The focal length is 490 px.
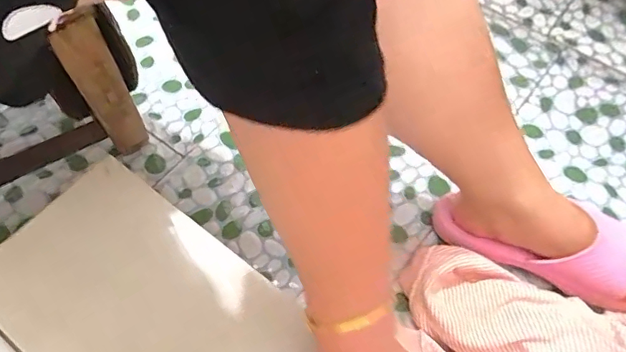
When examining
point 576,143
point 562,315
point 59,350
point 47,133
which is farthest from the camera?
point 576,143

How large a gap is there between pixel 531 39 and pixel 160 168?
0.59 m

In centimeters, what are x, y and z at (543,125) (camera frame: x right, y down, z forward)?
(30.6, -6.5, 71.4)

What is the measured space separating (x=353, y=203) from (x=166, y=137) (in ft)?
1.43

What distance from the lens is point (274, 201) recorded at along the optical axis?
28.0cm

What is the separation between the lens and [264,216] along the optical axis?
1.958 ft

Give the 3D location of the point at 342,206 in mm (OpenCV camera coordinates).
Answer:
(15, 17, 272)

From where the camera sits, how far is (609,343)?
477 millimetres

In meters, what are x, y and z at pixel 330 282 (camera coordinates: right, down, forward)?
(0.009, 0.065, 0.292)

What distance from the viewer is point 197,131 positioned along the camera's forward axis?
65.1 centimetres

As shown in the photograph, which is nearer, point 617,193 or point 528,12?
point 617,193

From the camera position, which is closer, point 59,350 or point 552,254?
point 59,350

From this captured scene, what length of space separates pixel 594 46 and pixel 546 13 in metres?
0.09

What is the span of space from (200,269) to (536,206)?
34.5 centimetres

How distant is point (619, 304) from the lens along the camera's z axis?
0.56 m

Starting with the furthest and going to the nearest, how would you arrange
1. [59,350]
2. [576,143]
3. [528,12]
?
[528,12] > [576,143] > [59,350]

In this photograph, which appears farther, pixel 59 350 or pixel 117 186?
pixel 117 186

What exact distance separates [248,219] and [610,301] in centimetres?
40.7

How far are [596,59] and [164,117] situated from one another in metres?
0.63

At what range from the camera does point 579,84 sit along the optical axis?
768 millimetres

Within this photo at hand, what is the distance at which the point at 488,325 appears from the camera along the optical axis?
50.7cm

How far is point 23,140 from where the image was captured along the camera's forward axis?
61.2 centimetres

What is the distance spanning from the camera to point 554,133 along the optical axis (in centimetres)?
70.5
